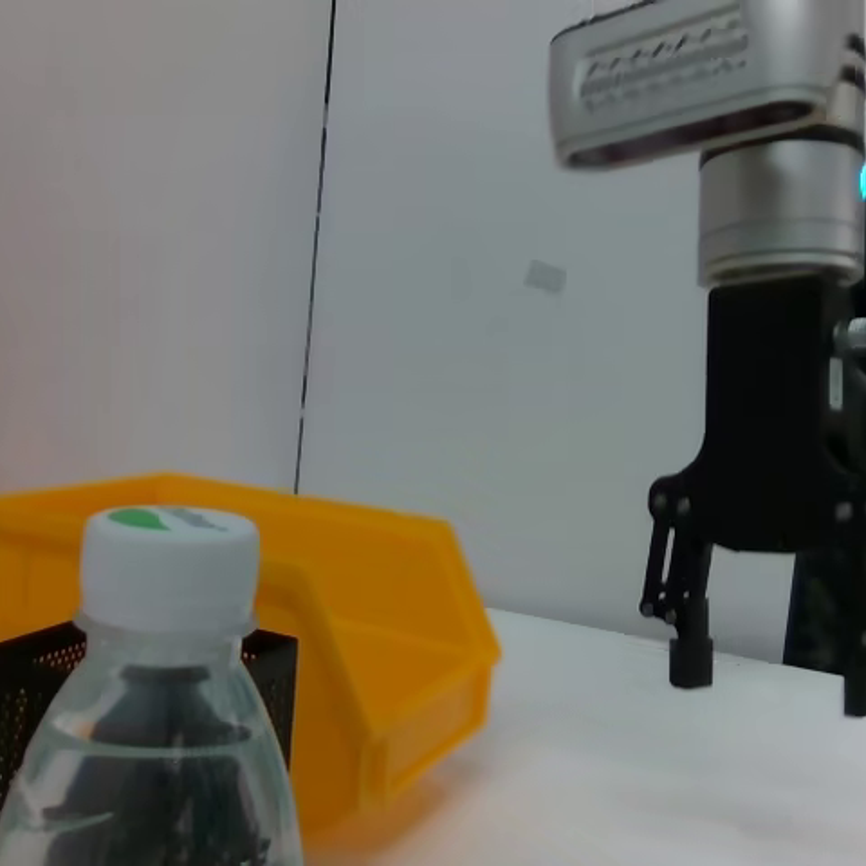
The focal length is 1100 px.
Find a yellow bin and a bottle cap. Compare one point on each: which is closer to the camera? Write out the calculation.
Yellow bin: at (370, 585), depth ≈ 55.1 cm
Bottle cap: at (166, 569), depth ≈ 18.7 cm
Comparison: 18.7 < 55.1
Closer to the camera: bottle cap
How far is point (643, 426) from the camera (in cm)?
82.2
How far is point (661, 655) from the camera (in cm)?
76.8
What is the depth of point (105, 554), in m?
0.189
